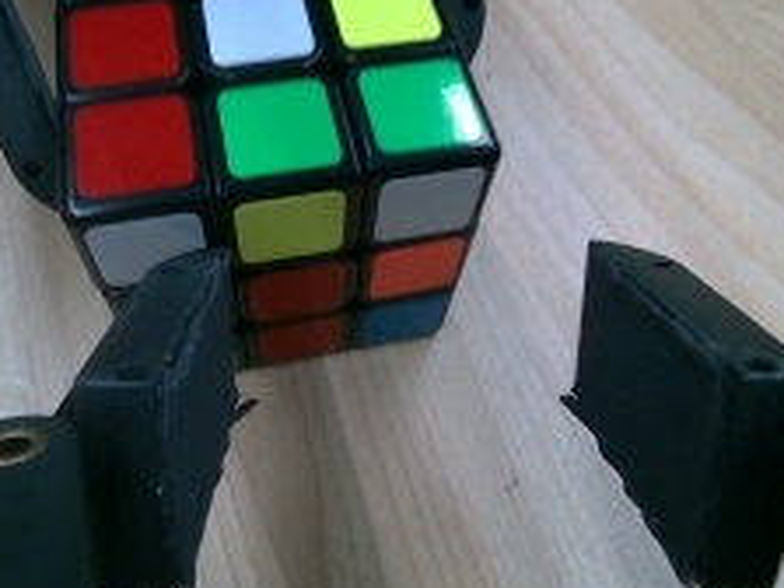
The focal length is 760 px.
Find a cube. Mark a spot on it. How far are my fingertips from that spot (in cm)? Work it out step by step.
Where the fingertips would meet: at (401, 289), depth ≈ 11.2 cm
Cube: at (278, 124), depth ≈ 8.6 cm
Forward = object depth - fingertip depth = 8.6 - 11.2 = -2.6 cm
Right of the fingertips ≈ -1.6 cm
Down from the fingertips ≈ -2.0 cm
Total distance = √(forward² + right² + down²) = √((-2.6)² + (-1.6)² + (-2.0)²) = 3.6 cm
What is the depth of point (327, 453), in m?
0.134
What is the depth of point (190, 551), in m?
0.075
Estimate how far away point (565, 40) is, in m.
0.189
